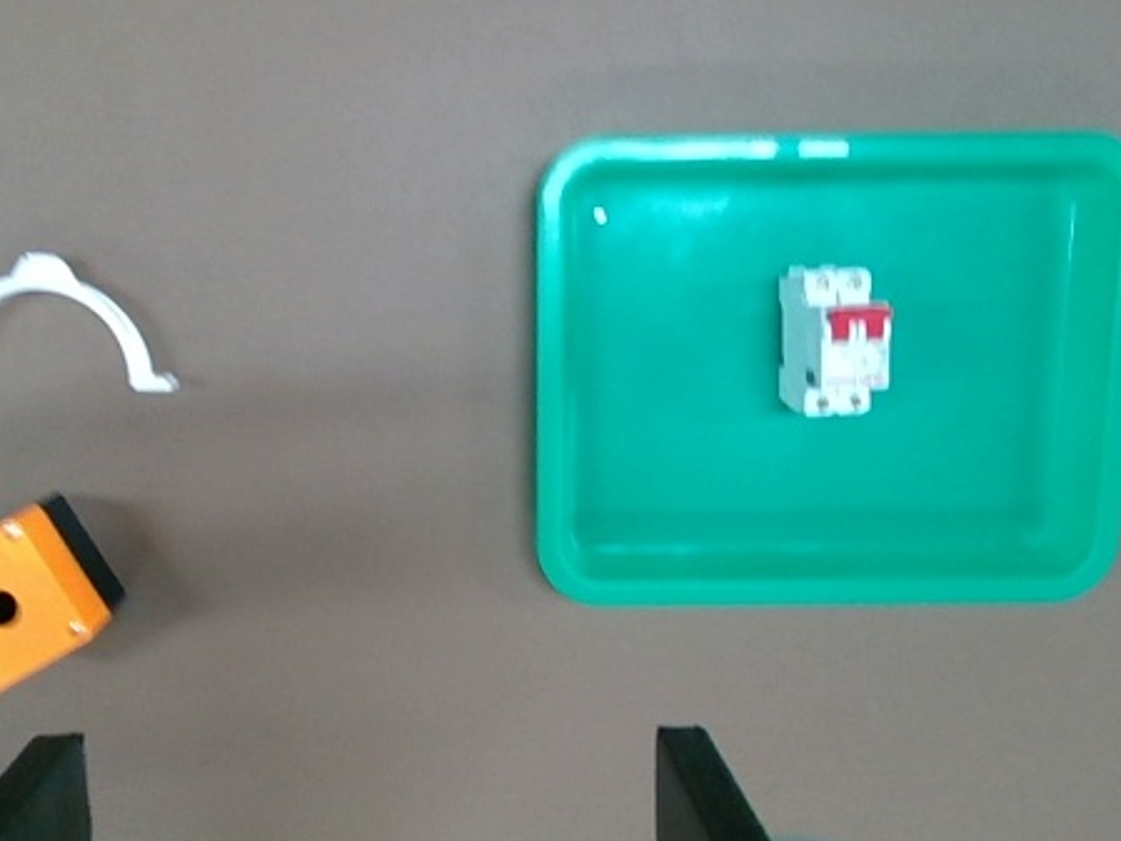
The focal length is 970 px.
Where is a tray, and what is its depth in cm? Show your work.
Pixel: (687, 490)
Endpoints: (841, 135), (845, 601)
Size in pixels = √((845 - 841)² + (601 - 135)²) = 466 px
Physical size ≈ 26.2 cm
Distance = focal length × physical size / size in pixels = 970 × 26.2 / 466 = 54.5 cm
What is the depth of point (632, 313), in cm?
55.7
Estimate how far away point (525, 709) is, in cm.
59.7
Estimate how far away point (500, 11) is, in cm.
53.4
